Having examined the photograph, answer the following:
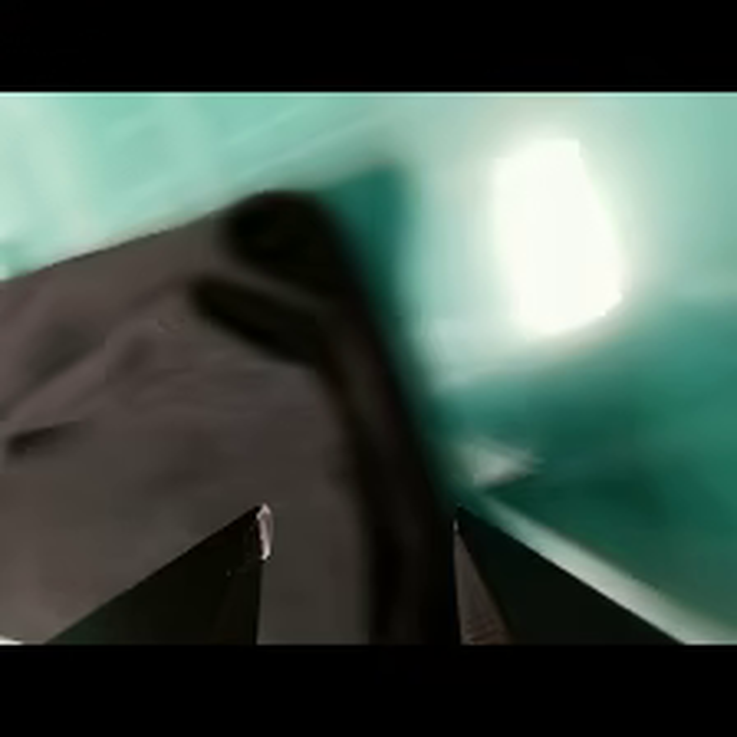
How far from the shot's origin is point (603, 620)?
0.360 ft

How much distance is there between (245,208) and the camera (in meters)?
0.183

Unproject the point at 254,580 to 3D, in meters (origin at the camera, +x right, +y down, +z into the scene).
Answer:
(-0.013, 0.034, 0.151)

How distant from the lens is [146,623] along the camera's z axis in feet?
0.359

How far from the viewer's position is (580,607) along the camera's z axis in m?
0.114

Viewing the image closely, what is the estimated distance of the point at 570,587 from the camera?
0.121 metres

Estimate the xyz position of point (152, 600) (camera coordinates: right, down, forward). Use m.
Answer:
(-0.026, 0.030, 0.117)

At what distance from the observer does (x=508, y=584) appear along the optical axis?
125mm

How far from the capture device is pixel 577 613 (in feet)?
0.367

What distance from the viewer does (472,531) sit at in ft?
0.486

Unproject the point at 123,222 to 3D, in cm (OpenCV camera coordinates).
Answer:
(-5.4, -5.2, 20.9)

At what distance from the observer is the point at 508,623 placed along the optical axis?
12.5cm
